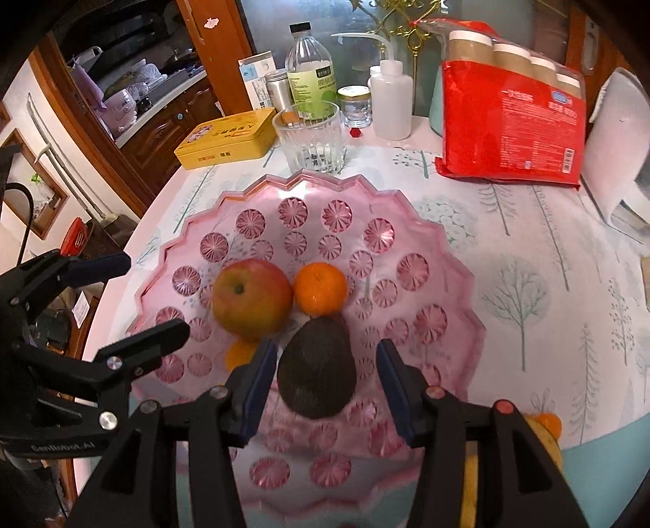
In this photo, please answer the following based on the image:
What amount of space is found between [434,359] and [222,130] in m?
0.447

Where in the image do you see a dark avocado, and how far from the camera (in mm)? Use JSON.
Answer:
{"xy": [319, 368], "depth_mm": 150}

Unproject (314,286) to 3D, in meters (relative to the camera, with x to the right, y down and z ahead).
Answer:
(-0.009, 0.005, 0.192)

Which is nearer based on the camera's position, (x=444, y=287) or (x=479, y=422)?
(x=479, y=422)

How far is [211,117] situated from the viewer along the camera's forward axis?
3.918ft

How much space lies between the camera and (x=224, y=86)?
394mm

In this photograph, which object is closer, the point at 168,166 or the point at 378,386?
the point at 378,386

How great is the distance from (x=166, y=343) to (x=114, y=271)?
0.293ft

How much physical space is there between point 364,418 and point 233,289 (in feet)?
0.444

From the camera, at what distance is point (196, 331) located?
0.678ft

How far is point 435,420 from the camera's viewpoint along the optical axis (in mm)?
63

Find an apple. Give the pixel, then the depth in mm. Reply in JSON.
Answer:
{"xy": [252, 299], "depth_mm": 178}

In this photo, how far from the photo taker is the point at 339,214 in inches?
8.61

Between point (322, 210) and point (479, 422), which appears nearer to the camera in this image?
point (479, 422)

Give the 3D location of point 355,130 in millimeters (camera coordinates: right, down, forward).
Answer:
(46, -234, 339)

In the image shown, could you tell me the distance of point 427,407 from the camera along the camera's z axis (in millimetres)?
70

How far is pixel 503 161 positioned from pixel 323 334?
295 mm

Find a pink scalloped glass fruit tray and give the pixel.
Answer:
[427,260]

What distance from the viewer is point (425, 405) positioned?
0.071 m

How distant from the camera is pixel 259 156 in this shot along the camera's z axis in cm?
35.1
